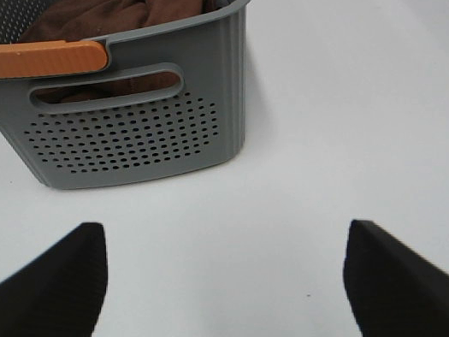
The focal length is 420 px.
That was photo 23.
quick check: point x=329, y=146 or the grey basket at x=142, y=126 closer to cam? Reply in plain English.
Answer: Between point x=329, y=146 and the grey basket at x=142, y=126, the one that comes first in depth is the grey basket at x=142, y=126.
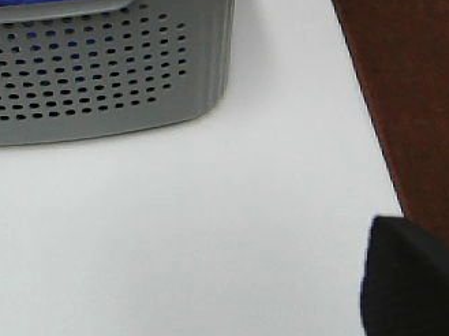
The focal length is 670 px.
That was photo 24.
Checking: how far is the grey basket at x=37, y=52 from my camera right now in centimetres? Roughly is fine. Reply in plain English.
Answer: The photo places the grey basket at x=37, y=52 at a depth of 37 centimetres.
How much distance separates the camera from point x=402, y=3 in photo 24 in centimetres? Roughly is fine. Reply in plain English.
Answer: The range from the camera to point x=402, y=3 in photo 24 is 53 centimetres.
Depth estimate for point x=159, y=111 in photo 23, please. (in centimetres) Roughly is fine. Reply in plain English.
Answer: The camera sees point x=159, y=111 in photo 23 at a depth of 37 centimetres.
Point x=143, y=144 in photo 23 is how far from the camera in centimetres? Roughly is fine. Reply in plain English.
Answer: The estimated depth of point x=143, y=144 in photo 23 from the camera is 40 centimetres.
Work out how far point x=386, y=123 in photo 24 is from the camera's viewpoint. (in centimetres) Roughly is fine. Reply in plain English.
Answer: As far as I can tell, point x=386, y=123 in photo 24 is 46 centimetres from the camera.
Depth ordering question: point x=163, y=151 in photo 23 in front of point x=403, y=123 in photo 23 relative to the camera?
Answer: yes
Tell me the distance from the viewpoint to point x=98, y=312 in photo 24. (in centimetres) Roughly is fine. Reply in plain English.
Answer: The estimated depth of point x=98, y=312 in photo 24 from the camera is 39 centimetres.
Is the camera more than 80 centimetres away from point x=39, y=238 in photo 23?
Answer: no
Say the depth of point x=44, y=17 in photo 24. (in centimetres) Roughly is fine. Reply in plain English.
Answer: Looking through the camera, point x=44, y=17 in photo 24 is about 34 centimetres away.
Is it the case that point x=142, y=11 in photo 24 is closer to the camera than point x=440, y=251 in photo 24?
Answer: no
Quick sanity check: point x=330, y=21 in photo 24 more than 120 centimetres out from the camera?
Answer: no
